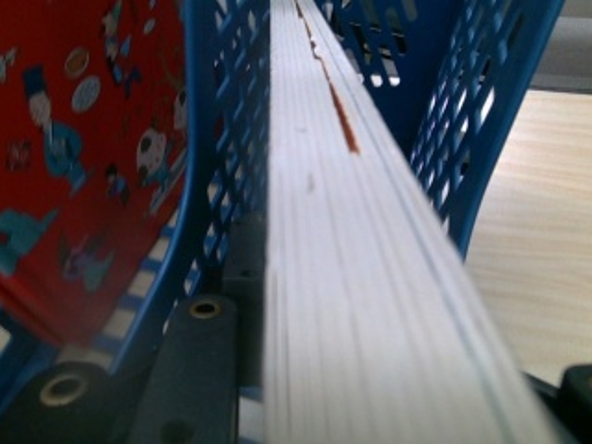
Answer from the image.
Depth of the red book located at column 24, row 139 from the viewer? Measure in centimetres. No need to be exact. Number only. 12
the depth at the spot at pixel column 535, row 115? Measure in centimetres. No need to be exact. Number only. 32
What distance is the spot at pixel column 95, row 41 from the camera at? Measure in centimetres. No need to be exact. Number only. 14
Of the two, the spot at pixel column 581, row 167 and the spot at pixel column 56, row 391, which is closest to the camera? spot at pixel column 56, row 391
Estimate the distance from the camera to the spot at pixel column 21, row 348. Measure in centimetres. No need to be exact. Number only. 17
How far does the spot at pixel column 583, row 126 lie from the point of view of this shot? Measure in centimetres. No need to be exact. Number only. 31
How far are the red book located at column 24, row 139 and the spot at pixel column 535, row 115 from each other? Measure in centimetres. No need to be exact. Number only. 34
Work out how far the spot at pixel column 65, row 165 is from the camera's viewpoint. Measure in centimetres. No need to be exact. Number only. 14
